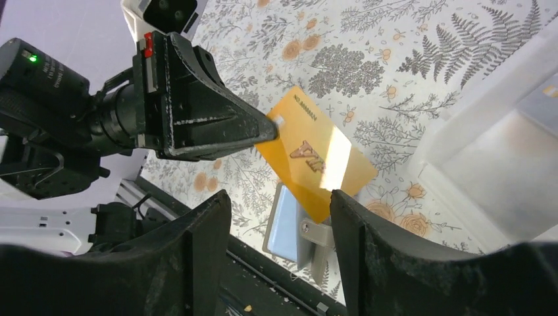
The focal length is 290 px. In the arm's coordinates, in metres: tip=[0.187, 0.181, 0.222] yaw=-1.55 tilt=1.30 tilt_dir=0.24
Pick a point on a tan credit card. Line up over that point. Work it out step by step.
Tan credit card: pixel (312, 157)
Where the gripper would land: (325, 208)
Error right in the image ~ -0.003 m
Error up in the image ~ 0.034 m
Image right, in the arm's axes = (cos(yaw), sin(yaw)) = (cos(-1.55), sin(-1.55)) = (0.021, -1.000)
Image up, in the arm's axes = (-sin(yaw), cos(yaw)) = (1.000, 0.021)
Move = error right * image right + error up * image up = -0.003 * (0.021, -1.000) + 0.034 * (1.000, 0.021) = (0.034, 0.004) m
Goal = tip + move = (0.187, 0.181) + (0.034, 0.004) = (0.221, 0.185) m
Length of the move = sqrt(0.034**2 + 0.004**2) = 0.034 m
Lined up to begin with (within 0.02 m)? 0.034 >= 0.02, so no
